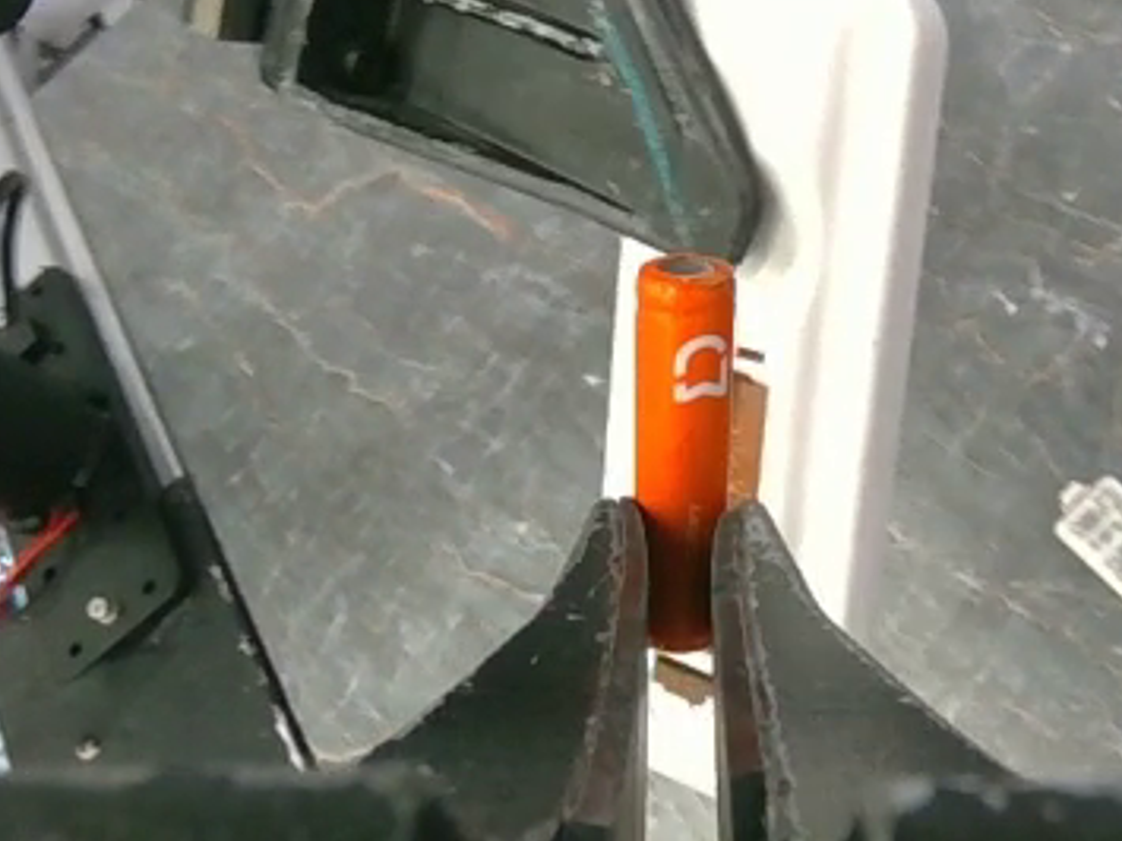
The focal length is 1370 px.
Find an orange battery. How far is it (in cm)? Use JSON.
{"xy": [687, 403], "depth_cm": 13.9}
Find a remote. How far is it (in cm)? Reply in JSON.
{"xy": [848, 213], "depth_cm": 19.4}
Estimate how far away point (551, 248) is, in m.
0.530
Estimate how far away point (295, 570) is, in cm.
52.0
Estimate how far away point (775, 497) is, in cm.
20.4
